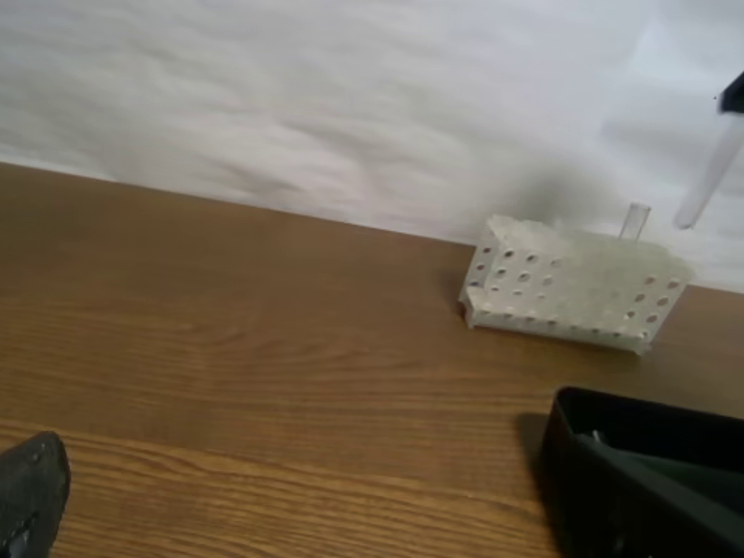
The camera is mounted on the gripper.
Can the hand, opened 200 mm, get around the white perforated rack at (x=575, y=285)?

yep

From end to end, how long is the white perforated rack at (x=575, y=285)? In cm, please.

I'd say 18.6 cm.

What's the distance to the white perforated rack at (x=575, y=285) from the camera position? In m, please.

Maybe 0.460 m.

